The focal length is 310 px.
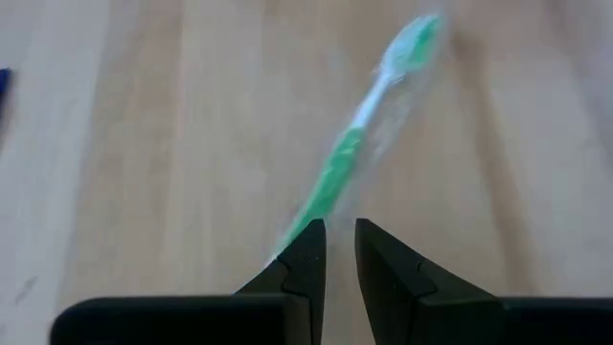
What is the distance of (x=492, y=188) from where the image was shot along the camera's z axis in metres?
0.130

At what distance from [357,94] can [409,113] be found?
0.085 ft

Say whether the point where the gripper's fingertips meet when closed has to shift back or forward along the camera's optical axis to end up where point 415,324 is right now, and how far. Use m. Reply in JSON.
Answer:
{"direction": "back", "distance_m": 0.050}

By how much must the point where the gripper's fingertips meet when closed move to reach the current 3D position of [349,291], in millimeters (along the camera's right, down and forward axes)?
(6, 27, 14)

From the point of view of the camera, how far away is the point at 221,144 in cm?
14.9

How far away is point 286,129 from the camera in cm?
14.8

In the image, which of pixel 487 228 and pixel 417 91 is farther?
pixel 417 91

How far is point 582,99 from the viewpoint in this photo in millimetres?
138

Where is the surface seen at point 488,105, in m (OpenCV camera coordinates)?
(0.082, -0.032, 0.141)

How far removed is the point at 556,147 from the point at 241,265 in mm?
144

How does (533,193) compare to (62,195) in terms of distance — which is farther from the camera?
(62,195)

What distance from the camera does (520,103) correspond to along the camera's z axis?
0.140m

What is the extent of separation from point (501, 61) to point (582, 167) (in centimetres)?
5.9

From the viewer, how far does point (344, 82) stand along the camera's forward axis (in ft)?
0.500

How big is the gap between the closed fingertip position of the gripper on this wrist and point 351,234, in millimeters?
23

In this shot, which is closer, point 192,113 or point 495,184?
point 495,184

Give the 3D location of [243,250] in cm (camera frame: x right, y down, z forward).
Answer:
(-2.8, 3.2, 13.2)

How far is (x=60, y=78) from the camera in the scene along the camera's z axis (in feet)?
0.563

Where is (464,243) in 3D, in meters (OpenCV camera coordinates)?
(0.062, 0.028, 0.124)

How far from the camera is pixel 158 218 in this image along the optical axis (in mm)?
141

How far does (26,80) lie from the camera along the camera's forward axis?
0.570ft

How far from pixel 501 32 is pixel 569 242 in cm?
10.3

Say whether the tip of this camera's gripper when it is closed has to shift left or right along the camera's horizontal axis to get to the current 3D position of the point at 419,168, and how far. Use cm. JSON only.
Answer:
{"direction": "right", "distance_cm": 3.8}

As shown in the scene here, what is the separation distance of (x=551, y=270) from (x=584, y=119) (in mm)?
69

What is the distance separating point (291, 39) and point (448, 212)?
116mm
